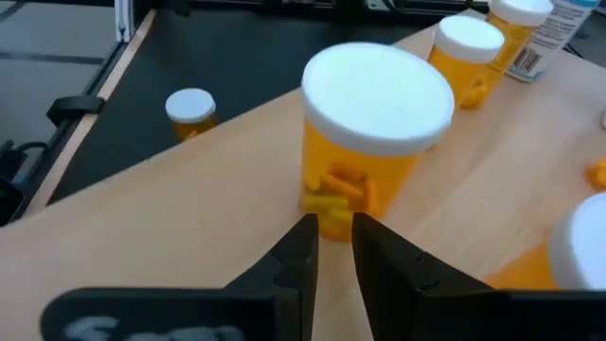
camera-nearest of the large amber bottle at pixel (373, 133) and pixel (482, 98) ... The large amber bottle at pixel (373, 133).
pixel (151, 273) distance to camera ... 11.6 centimeters.
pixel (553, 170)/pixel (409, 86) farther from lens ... Pixel (553, 170).
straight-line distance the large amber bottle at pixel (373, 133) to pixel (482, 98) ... 14.6 centimeters.
